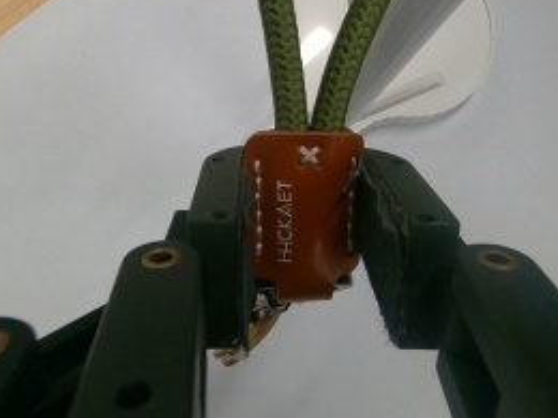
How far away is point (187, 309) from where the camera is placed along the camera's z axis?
64 millimetres

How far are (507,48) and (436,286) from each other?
14.00 inches

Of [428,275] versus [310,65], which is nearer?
[428,275]

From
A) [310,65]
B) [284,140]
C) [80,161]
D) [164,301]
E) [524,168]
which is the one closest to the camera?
[164,301]

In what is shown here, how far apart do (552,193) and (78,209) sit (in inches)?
13.00

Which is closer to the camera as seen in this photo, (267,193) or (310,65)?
(267,193)

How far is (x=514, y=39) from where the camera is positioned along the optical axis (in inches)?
14.57

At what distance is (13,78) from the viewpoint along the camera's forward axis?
0.28m

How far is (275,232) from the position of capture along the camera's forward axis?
0.10 metres

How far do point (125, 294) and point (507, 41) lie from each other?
39.2 cm

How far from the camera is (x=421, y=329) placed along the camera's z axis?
8.3cm

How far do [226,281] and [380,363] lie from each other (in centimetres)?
24.0

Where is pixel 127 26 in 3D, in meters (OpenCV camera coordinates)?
(-0.101, -0.122, 0.305)

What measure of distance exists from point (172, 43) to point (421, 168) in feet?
0.63

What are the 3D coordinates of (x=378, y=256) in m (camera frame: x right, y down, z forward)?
(0.020, 0.009, 0.092)

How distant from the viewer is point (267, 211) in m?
0.10

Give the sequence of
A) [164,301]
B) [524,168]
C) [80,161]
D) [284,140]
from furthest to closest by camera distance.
1. [524,168]
2. [80,161]
3. [284,140]
4. [164,301]

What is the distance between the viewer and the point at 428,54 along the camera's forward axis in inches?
13.24

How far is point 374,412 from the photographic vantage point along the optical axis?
28.5 centimetres

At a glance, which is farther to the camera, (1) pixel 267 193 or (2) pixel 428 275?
(1) pixel 267 193

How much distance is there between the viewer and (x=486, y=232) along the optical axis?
0.33m

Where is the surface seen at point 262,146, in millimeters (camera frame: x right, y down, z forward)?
(-3, -13, 99)
